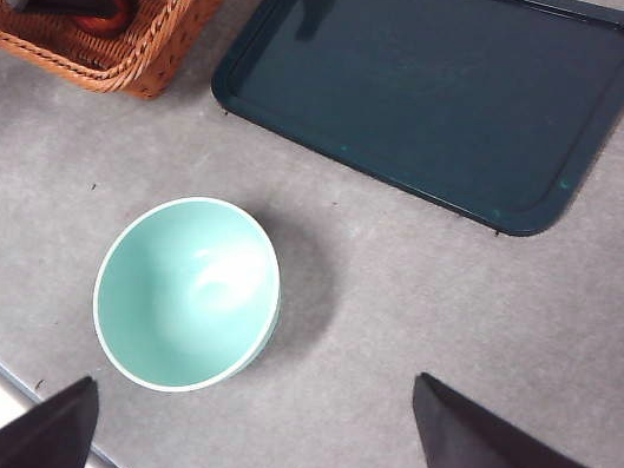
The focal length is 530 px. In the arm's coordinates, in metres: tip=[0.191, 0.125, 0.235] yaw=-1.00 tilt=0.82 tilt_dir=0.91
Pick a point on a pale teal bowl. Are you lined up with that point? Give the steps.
Pale teal bowl: pixel (188, 292)
Where the gripper would land if lowered vertically: (376, 448)
Offset right in the picture ≈ -0.121 m
Offset up in the picture ≈ 0.104 m
Picture right, in the arm's axes = (cos(yaw), sin(yaw)) = (cos(-1.00), sin(-1.00)) = (0.540, -0.841)
Picture up, in the arm's axes = (-sin(yaw), cos(yaw)) = (0.841, 0.540)
Move = offset right × picture right + offset up × picture up = -0.121 × (0.540, -0.841) + 0.104 × (0.841, 0.540) = (0.022, 0.158) m
Goal = tip + move = (0.191, 0.125) + (0.022, 0.158) = (0.213, 0.283) m
Length of the move = √(0.022² + 0.158²) = 0.160 m
Lined up (within 0.02 m)? 0.160 ≥ 0.02, so no
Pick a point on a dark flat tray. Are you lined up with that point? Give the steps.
Dark flat tray: pixel (437, 97)
Where the gripper would land if lowered vertically: (376, 448)
Offset right in the picture ≈ 0.060 m
Offset up in the picture ≈ 0.223 m
Picture right, in the arm's axes = (cos(yaw), sin(yaw)) = (cos(-1.00), sin(-1.00)) = (0.540, -0.841)
Picture up, in the arm's axes = (-sin(yaw), cos(yaw)) = (0.841, 0.540)
Move = offset right × picture right + offset up × picture up = 0.060 × (0.540, -0.841) + 0.223 × (0.841, 0.540) = (0.220, 0.070) m
Goal = tip + move = (0.191, 0.125) + (0.220, 0.070) = (0.411, 0.195) m
Length of the move = √(0.220² + 0.070²) = 0.231 m
Lined up (within 0.02 m)? 0.231 ≥ 0.02, so no
